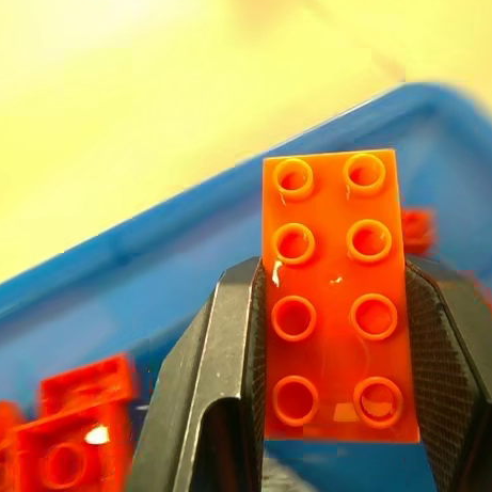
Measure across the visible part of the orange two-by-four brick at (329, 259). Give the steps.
Physical span ~ 6.0 cm
Edges: (322, 153), (342, 440)
Span in pixels = sqrt((342 - 322)**2 + (440 - 153)**2) = 288 px
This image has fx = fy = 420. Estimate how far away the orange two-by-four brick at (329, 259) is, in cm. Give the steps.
Depth = focal length * physical span / span in pixels = 420 * 6.0 / 288 = 8.8 cm
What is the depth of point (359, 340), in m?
0.083
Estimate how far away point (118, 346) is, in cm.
14.5
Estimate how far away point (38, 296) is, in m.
0.135
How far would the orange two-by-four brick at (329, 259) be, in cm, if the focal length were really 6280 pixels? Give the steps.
Depth = focal length * physical span / span in pixels = 6280 * 6.0 / 288 = 130.8 cm
